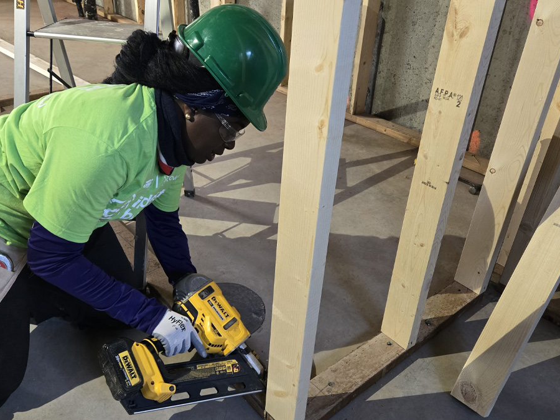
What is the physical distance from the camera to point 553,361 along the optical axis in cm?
185

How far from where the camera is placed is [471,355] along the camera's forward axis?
64.8 inches

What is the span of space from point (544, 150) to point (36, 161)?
5.96 ft

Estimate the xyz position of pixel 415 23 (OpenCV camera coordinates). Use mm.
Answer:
(923, -1277, 3287)

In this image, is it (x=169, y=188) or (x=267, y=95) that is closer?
(x=267, y=95)

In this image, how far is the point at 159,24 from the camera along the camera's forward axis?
198 centimetres

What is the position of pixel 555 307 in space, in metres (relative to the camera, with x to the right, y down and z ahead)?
(1.15, 0.41, 2.04)

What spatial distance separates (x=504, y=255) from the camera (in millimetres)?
2252

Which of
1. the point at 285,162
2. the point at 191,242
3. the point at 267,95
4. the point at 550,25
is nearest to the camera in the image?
the point at 285,162

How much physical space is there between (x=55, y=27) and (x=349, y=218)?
5.62 feet

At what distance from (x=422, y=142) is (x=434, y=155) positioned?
0.20 feet

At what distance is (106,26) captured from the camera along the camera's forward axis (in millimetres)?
2085

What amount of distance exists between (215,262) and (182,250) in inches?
18.8

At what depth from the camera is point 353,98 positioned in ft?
12.4

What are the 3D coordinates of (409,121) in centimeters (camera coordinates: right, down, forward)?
(98, -67, 364)

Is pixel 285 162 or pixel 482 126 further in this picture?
pixel 482 126

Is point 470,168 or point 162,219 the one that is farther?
point 470,168

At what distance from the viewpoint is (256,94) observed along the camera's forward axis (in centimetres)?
118

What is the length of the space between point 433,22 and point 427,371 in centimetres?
234

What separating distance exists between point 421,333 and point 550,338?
532mm

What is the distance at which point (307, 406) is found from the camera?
155 cm

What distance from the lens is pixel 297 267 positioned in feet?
3.57

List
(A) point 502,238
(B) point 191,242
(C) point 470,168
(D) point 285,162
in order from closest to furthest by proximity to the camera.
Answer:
(D) point 285,162
(A) point 502,238
(B) point 191,242
(C) point 470,168
